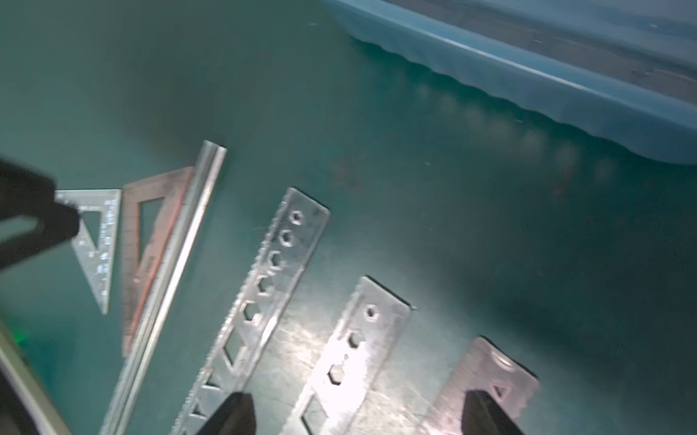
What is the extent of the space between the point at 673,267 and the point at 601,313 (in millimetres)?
33

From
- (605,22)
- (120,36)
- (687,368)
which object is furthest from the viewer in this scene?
(120,36)

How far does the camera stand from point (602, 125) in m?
0.145

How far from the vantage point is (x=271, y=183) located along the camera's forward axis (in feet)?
0.740

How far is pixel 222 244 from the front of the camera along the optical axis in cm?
23.3

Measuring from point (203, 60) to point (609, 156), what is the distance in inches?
10.41

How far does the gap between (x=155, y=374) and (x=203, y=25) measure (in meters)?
0.242

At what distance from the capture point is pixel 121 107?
288 mm

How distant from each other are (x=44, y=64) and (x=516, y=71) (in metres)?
0.423

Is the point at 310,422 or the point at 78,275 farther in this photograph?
the point at 78,275

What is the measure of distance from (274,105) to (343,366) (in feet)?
0.523

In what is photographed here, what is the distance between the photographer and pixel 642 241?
0.154 meters

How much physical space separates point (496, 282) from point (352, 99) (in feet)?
0.418

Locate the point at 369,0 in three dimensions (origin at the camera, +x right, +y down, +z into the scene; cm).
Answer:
(0.9, -8.2, 14.2)

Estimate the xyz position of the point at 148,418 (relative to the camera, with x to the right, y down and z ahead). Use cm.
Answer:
(-13.8, 12.9, 23.7)

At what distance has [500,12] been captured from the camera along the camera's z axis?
0.616 ft

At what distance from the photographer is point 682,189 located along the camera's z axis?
151 mm

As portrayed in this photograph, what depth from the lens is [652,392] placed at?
0.146 metres

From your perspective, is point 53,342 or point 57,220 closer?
point 57,220

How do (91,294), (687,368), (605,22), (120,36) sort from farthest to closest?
(120,36), (91,294), (605,22), (687,368)

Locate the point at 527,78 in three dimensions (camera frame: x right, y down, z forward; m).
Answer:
(0.067, -0.049, 0.132)

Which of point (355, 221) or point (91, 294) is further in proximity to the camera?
point (91, 294)

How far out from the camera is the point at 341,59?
220mm
